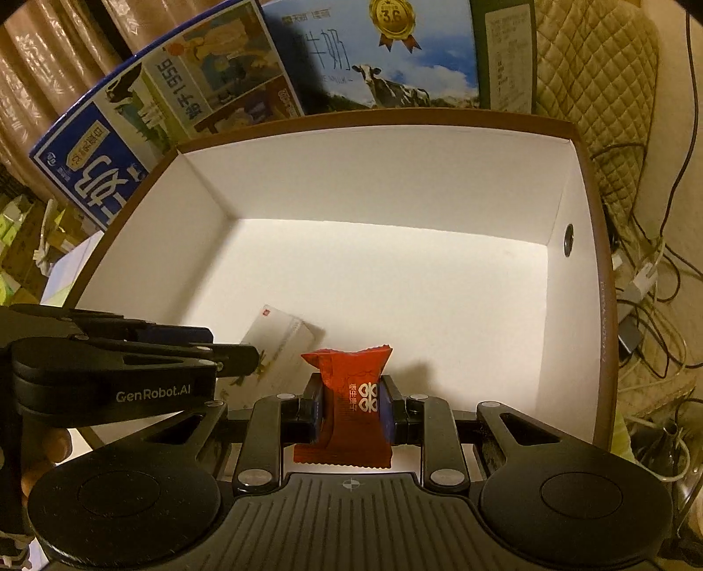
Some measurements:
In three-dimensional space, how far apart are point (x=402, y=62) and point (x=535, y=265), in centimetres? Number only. 20.1
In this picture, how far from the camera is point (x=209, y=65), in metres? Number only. 0.239
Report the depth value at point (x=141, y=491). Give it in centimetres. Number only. 4.5
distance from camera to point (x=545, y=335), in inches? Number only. 7.8
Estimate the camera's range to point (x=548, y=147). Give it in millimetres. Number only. 154
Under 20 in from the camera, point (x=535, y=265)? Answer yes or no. yes
